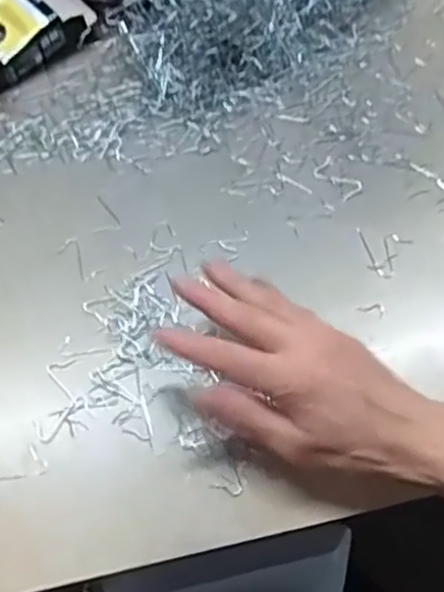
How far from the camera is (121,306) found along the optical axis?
0.43 meters

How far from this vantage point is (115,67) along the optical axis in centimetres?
53.9

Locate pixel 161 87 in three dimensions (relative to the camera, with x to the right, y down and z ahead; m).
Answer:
(-0.045, -0.151, 0.512)

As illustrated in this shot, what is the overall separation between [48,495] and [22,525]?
0.02m

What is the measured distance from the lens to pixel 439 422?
33.5 cm

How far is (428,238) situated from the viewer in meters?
0.46

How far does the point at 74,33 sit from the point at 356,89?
0.22 metres

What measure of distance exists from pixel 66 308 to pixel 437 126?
0.30 m

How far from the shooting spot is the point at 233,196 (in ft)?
1.56

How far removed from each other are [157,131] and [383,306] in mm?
208

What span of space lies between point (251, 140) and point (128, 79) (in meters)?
0.11

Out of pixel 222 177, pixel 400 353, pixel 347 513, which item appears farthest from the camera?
pixel 222 177

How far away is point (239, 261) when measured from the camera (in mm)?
449

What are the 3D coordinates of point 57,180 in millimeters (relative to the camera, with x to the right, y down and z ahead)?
(-116, -79, 480)

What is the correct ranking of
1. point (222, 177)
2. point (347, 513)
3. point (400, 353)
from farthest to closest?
point (222, 177), point (400, 353), point (347, 513)

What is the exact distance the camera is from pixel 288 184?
480mm

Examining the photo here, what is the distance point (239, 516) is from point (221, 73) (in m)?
0.33

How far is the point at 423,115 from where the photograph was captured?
518 mm

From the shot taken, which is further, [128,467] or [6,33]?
[6,33]

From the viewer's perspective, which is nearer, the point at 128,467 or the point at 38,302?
the point at 128,467

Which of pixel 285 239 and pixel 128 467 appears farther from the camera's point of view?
pixel 285 239

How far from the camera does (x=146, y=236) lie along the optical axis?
0.46 metres

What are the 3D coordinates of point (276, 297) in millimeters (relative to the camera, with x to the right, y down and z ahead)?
(31, 2, 386)
